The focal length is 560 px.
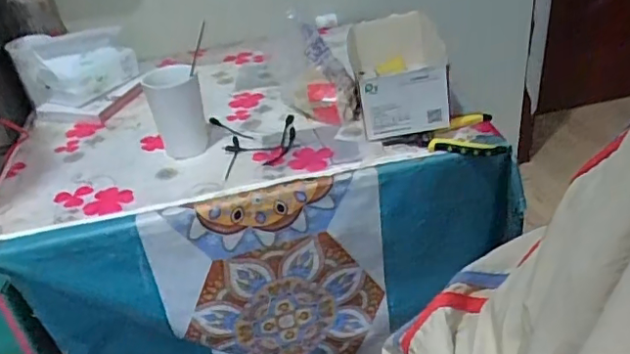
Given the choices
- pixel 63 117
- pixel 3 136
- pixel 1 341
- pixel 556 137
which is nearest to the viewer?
pixel 1 341

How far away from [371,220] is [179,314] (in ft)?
0.99

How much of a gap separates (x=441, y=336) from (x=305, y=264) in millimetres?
474

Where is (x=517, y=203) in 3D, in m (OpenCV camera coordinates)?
(0.294, 0.039, 0.813)

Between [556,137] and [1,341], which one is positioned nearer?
[1,341]

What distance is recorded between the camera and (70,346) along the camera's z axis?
2.631ft

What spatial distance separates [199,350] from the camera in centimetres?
88.9

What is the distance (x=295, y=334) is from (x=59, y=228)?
379 mm

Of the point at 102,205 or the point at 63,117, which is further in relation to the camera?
the point at 63,117

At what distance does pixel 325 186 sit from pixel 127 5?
73.4 cm

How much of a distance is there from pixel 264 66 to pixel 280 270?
1.386 ft

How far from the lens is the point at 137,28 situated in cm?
131.4

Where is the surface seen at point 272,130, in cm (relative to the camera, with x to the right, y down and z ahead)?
(-6.6, -7.2, 86.9)

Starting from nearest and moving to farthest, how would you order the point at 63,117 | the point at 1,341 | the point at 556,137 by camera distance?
the point at 1,341, the point at 63,117, the point at 556,137

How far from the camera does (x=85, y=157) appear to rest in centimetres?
83.5

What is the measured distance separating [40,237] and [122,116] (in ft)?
1.03

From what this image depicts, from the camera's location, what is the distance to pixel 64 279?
2.336ft

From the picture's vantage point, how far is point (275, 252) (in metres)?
0.78

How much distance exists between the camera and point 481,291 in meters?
0.38

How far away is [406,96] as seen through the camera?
0.78 meters

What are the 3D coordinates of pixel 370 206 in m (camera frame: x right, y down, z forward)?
(0.078, 0.042, 0.791)

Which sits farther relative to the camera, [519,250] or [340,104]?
[340,104]

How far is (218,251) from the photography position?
0.76 metres
